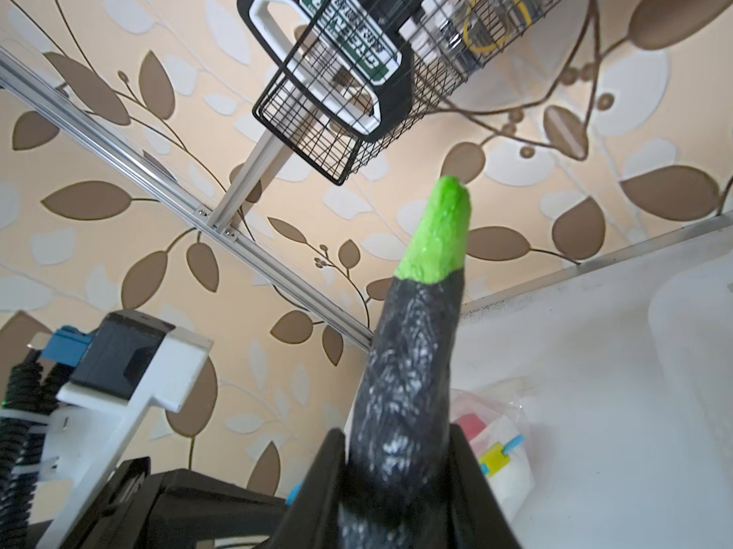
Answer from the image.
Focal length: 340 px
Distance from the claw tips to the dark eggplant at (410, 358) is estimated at 3.8 cm.
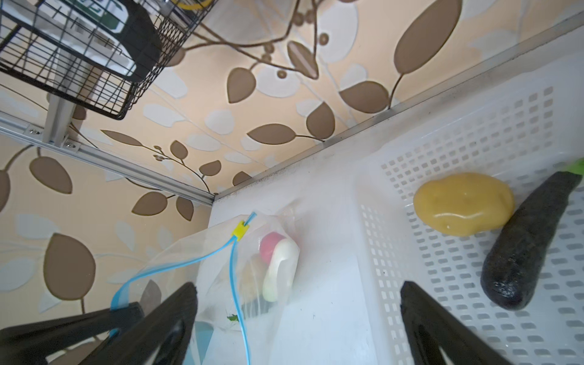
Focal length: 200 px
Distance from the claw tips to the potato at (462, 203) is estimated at 22.5 cm.
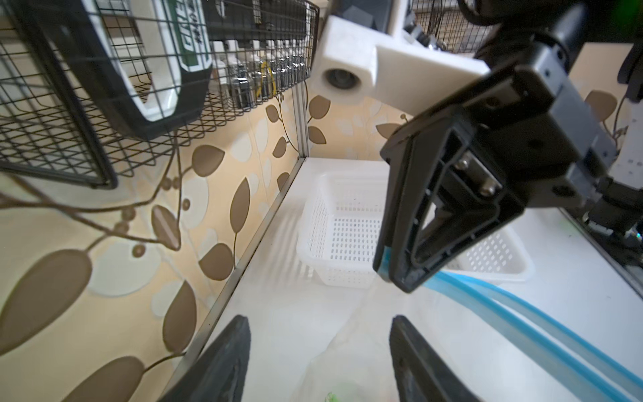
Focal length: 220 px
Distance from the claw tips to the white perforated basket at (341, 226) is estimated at 44.8 cm.
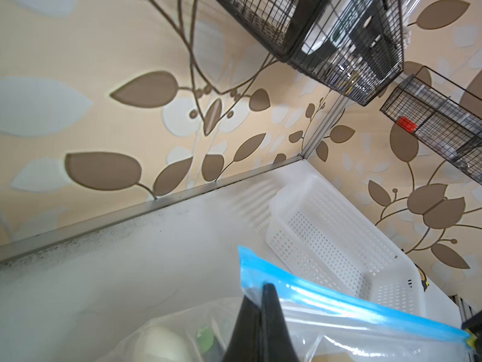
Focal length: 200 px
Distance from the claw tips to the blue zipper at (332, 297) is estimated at 5.0 cm.
